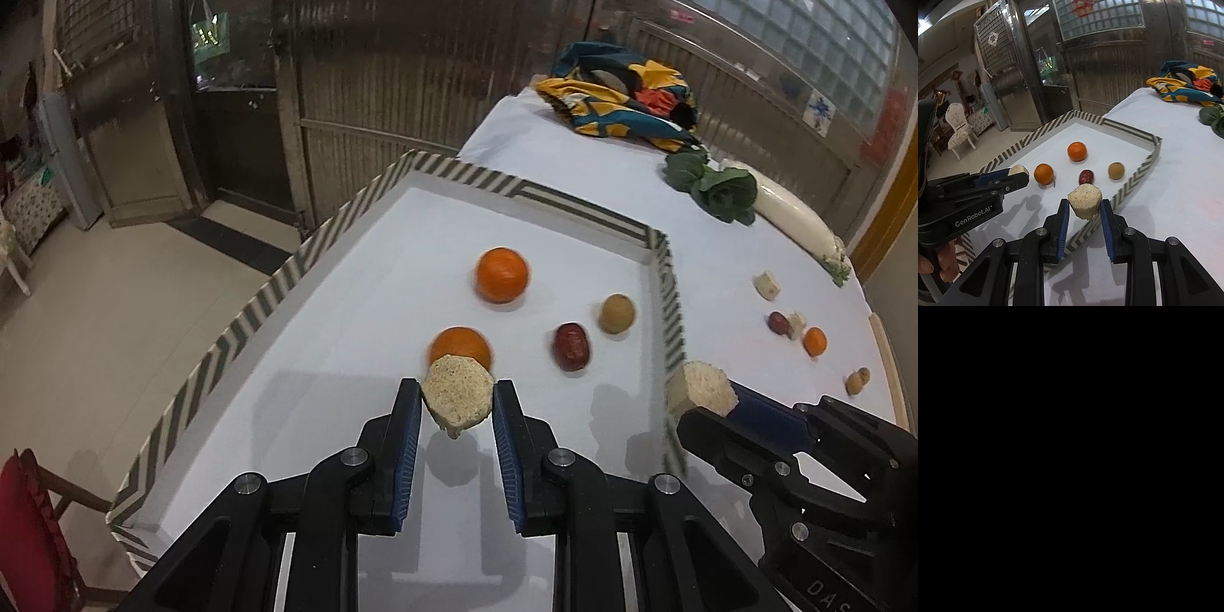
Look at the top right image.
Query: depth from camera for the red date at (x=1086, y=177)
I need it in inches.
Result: 8 in.
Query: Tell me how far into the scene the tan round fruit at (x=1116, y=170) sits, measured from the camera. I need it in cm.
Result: 20 cm.
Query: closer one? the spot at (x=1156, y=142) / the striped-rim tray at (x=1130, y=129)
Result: The spot at (x=1156, y=142).
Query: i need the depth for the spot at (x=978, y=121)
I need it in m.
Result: 2.69 m.
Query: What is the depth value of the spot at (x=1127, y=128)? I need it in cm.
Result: 25 cm.
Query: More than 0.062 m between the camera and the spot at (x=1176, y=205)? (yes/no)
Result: Yes.
